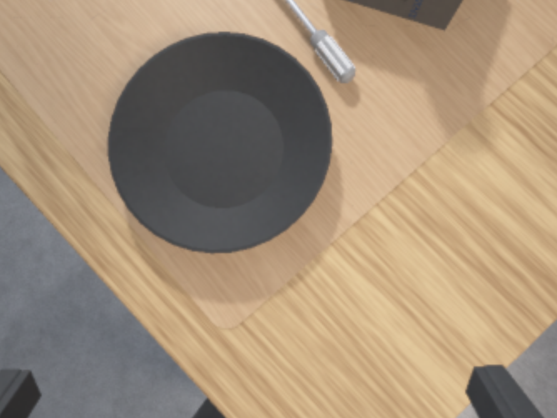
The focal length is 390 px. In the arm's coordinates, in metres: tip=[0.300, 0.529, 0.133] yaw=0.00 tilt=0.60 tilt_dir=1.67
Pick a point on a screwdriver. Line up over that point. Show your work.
Screwdriver: pixel (317, 39)
Spot straight below the gripper: (285, 307)
Error right in the image ~ 0.028 m
Error up in the image ~ 0.213 m
Image right, in the arm's axes = (cos(yaw), sin(yaw)) = (cos(0.00), sin(0.00)) = (1.000, 0.000)
Image up, in the arm's axes = (-sin(yaw), cos(yaw)) = (0.000, 1.000)
Move = error right * image right + error up * image up = 0.028 * (1.000, 0.000) + 0.213 * (0.000, 1.000) = (0.028, 0.213) m
New position = tip + move = (0.300, 0.529) + (0.028, 0.213) = (0.328, 0.742) m
Length of the move = sqrt(0.028**2 + 0.213**2) = 0.215 m
Already lined up (within 0.02 m)? 0.215 >= 0.02, so no
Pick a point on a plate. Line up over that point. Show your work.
Plate: pixel (220, 142)
Spot straight below the gripper: (285, 307)
Error right in the image ~ -0.051 m
Error up in the image ~ 0.135 m
Image right, in the arm's axes = (cos(yaw), sin(yaw)) = (cos(0.00), sin(0.00)) = (1.000, 0.000)
Image up, in the arm's axes = (-sin(yaw), cos(yaw)) = (0.000, 1.000)
Move = error right * image right + error up * image up = -0.051 * (1.000, 0.000) + 0.135 * (0.000, 1.000) = (-0.051, 0.135) m
New position = tip + move = (0.300, 0.529) + (-0.051, 0.135) = (0.249, 0.664) m
Length of the move = sqrt((-0.051)**2 + 0.135**2) = 0.144 m
Already lined up (within 0.02 m)? 0.144 >= 0.02, so no
